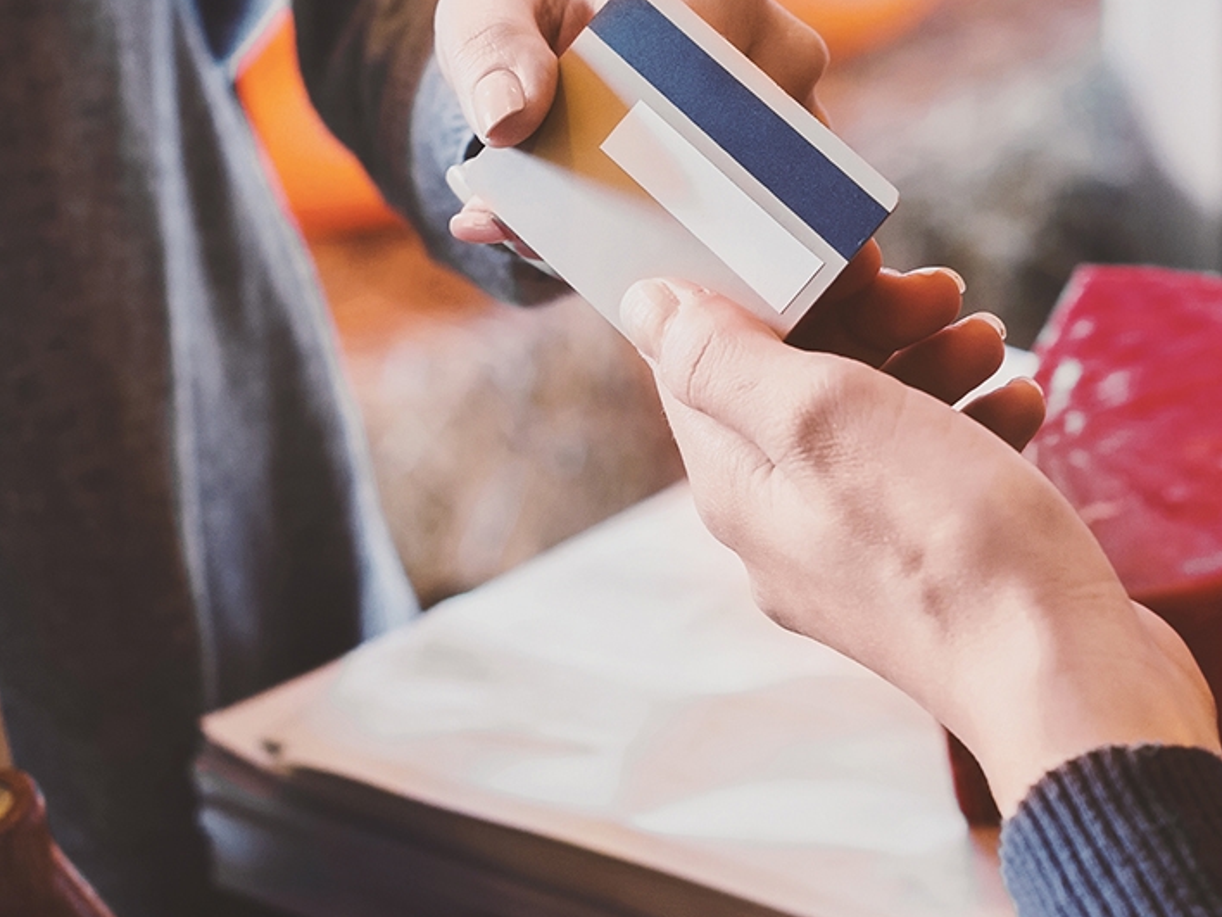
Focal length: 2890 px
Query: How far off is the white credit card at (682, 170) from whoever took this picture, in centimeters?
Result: The z-distance from the camera to the white credit card at (682, 170) is 59.8 centimetres.
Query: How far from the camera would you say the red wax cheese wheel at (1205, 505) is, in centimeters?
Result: The red wax cheese wheel at (1205, 505) appears at a camera distance of 72.4 centimetres.
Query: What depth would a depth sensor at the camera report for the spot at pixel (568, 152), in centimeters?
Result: The spot at pixel (568, 152) appears at a camera distance of 61.3 centimetres.
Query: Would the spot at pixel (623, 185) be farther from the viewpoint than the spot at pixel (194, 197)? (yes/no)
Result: No.
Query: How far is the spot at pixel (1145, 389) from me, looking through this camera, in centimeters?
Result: In this image, the depth of the spot at pixel (1145, 389) is roughly 76.6 centimetres.
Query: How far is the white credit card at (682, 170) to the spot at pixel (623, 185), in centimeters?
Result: The estimated distance from the spot at pixel (623, 185) to the white credit card at (682, 170) is 1.4 centimetres.
